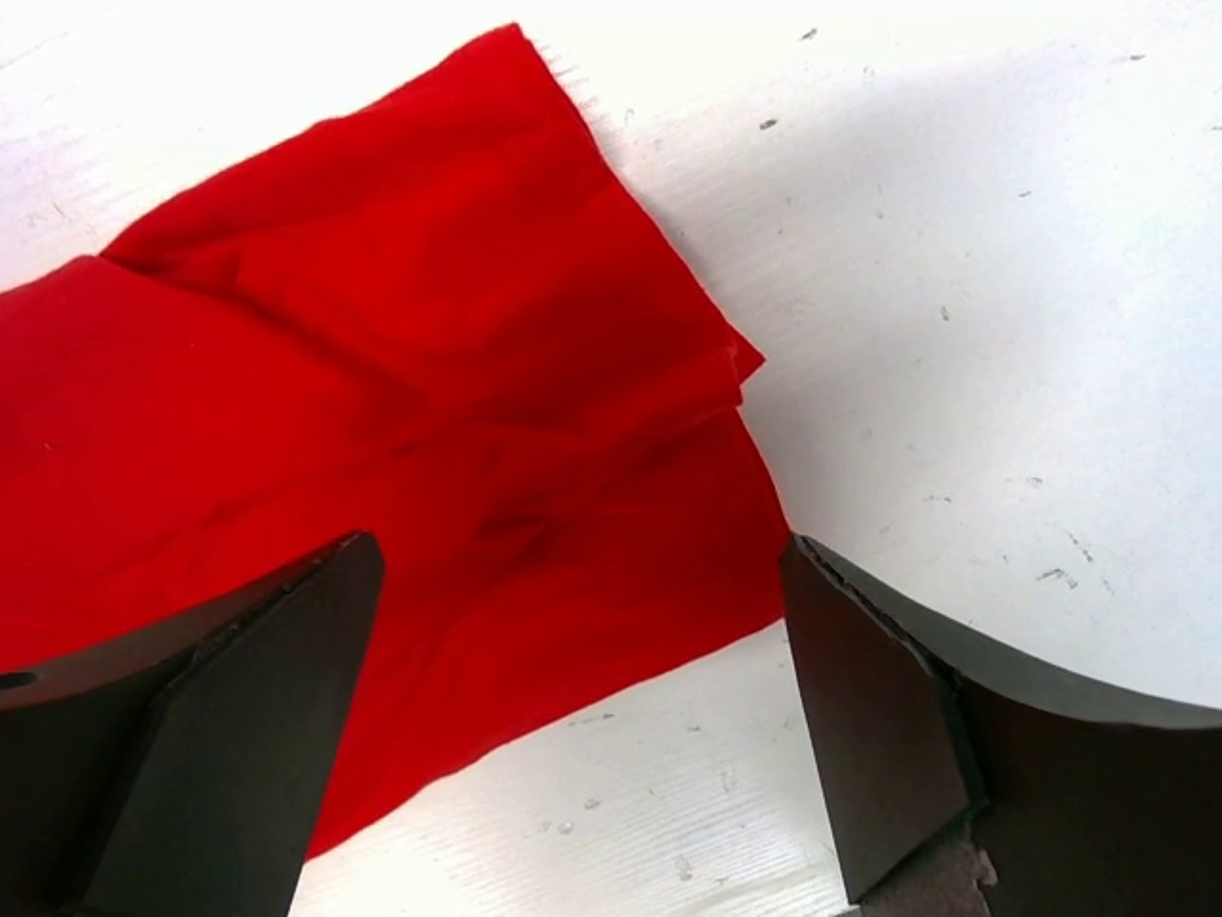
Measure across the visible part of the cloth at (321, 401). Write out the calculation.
Actual size ≈ 19.3 cm
Edges: (208, 182), (499, 743)
Apparent size = sqrt((499 - 208)^2 + (743 - 182)^2) = 632 px
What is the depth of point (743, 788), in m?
0.28
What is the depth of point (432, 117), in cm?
18.3
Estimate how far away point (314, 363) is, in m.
0.20
